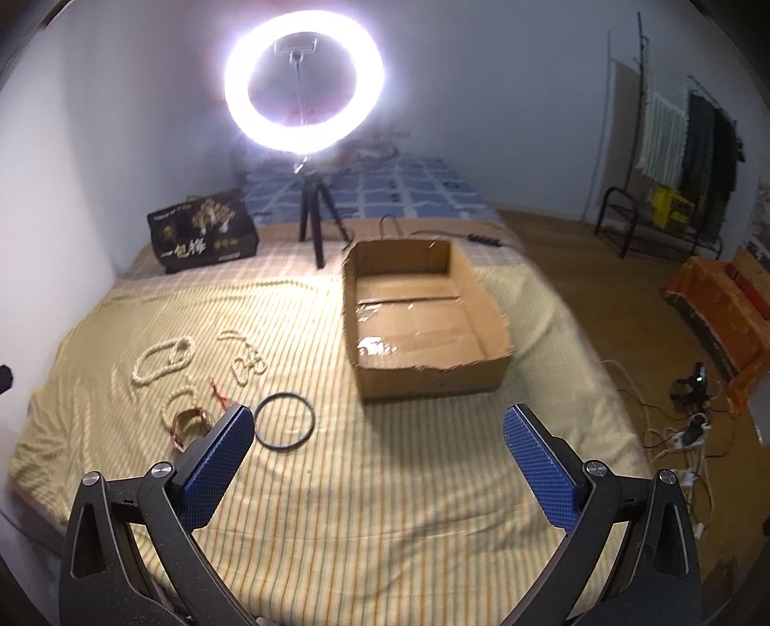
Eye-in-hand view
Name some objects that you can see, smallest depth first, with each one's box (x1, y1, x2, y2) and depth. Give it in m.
brown bracelet: [170, 407, 213, 453]; 0.276 m
brown cardboard box: [343, 239, 513, 400]; 0.400 m

